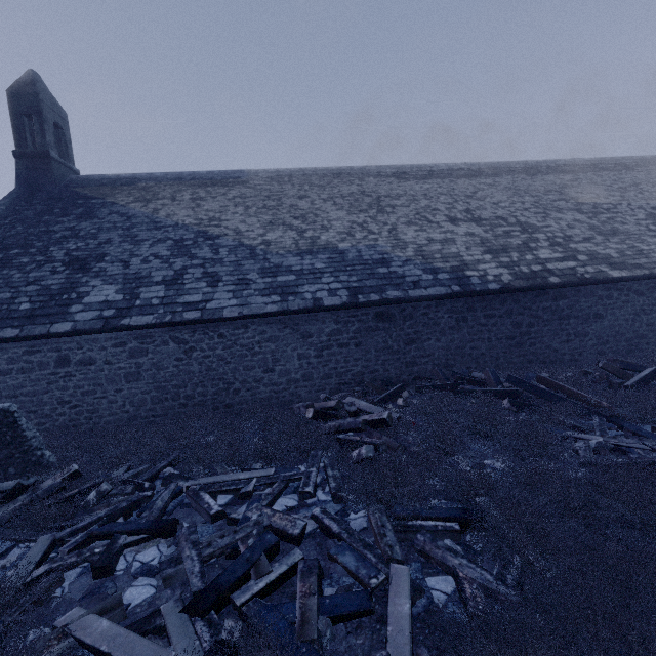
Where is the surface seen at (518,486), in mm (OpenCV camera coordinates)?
(2550, 2124, 4398)

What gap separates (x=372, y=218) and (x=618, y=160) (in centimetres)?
1530

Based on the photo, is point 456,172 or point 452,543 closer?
point 452,543

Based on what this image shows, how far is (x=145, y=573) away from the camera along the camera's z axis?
3.77m

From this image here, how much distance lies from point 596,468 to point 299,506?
4.12 m

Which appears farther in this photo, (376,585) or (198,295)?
(198,295)

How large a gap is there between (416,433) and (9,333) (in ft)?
31.7

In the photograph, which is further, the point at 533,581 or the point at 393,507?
the point at 393,507

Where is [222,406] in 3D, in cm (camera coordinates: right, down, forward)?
(-283, 211, 883)

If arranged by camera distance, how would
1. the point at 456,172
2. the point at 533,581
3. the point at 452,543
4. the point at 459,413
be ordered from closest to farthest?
the point at 533,581 < the point at 452,543 < the point at 459,413 < the point at 456,172

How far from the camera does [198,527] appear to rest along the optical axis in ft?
14.7

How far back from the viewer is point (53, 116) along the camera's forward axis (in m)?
13.2

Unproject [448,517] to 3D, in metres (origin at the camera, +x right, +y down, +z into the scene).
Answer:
(1.46, 2.29, 3.98)

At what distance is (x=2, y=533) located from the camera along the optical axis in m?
4.66

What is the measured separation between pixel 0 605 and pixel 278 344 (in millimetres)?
6409

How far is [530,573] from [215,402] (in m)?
7.56

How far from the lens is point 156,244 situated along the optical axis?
1052cm

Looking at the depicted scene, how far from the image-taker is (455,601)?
3068 mm

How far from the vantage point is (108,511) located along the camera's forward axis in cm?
479

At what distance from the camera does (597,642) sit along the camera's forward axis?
2.39m

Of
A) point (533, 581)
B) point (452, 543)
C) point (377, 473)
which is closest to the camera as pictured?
point (533, 581)

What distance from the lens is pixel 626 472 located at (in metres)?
4.04

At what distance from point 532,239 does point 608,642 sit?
11.9m
